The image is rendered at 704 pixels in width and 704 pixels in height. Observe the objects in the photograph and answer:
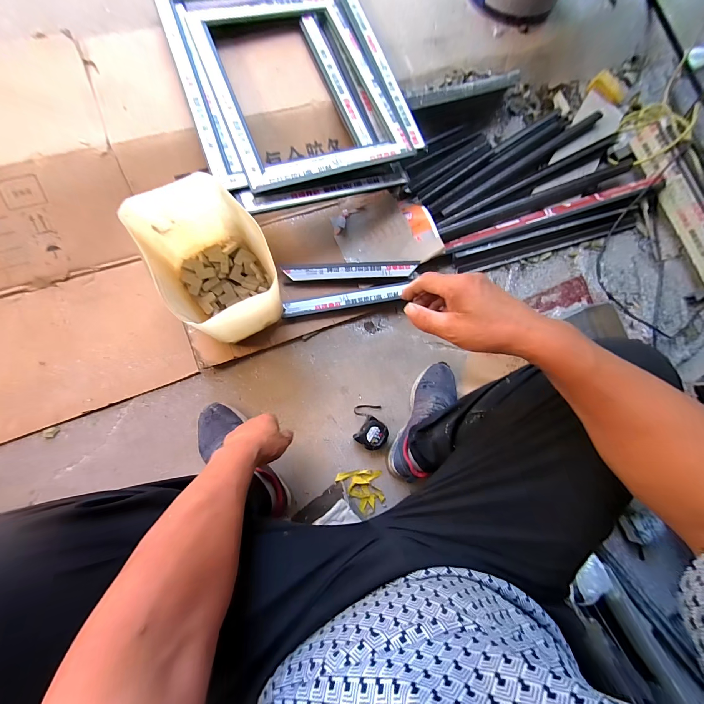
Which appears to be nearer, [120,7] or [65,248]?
[65,248]

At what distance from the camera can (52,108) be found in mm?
616

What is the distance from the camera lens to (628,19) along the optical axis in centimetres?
86.8

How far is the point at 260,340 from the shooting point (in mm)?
690

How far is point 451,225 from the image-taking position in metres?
0.763

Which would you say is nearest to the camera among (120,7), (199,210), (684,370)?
(199,210)

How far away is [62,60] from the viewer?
637 mm

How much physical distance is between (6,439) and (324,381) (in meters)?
0.652

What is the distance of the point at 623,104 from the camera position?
89.3 cm

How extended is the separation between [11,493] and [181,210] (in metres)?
0.634

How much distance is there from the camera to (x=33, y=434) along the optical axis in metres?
0.608

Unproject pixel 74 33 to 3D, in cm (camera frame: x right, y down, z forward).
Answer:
(-60.2, -69.0, 64.8)

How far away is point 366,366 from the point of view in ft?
2.409

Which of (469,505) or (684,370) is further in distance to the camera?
(684,370)

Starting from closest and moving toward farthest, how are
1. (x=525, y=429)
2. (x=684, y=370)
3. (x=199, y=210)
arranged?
(x=525, y=429)
(x=199, y=210)
(x=684, y=370)

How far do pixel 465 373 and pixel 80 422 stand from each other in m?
0.858

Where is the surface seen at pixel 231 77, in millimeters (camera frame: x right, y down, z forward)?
(-271, -619, 673)

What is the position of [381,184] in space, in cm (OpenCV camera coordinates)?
(6.6, -37.7, 67.3)

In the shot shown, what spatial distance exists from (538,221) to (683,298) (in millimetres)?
543

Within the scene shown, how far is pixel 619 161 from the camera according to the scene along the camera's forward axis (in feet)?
2.811

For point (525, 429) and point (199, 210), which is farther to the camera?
point (199, 210)

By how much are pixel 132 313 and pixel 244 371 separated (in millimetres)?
269

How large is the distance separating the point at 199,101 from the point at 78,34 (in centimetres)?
33.6
